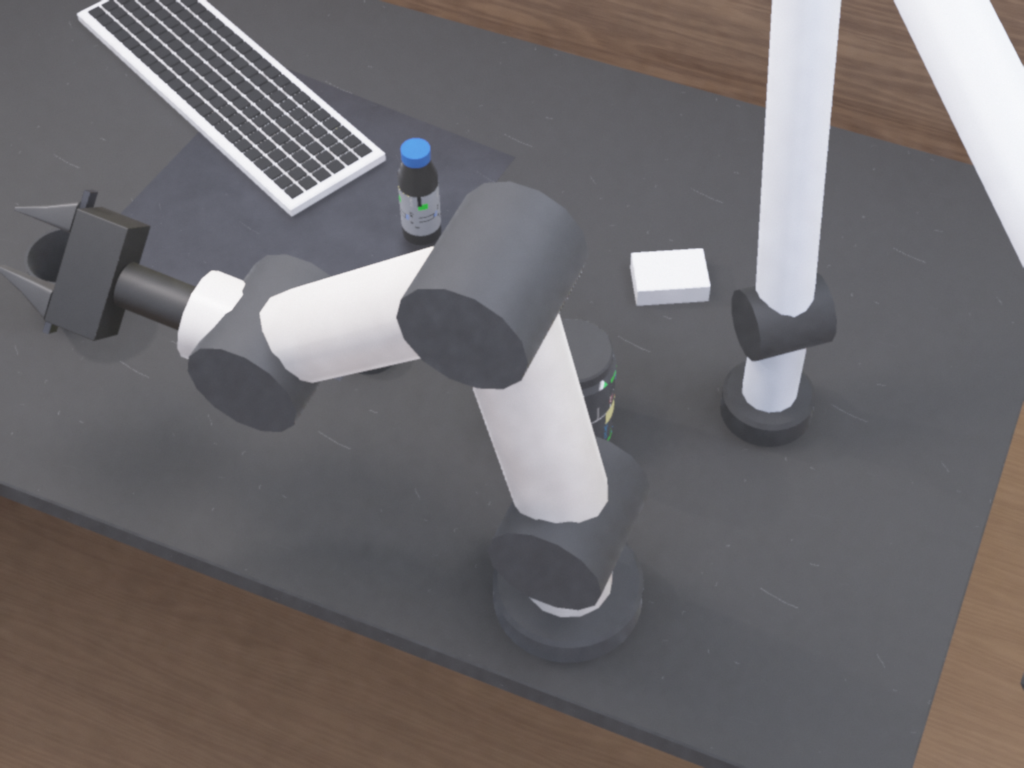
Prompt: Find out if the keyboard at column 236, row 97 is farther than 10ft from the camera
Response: nope

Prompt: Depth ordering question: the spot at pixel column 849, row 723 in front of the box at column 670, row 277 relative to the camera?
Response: yep

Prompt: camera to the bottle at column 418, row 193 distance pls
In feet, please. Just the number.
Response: 5.6

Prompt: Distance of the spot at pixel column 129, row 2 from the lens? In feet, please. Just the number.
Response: 6.5

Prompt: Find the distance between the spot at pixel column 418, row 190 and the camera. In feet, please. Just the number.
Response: 5.6

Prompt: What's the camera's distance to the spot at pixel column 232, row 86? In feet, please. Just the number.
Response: 6.2

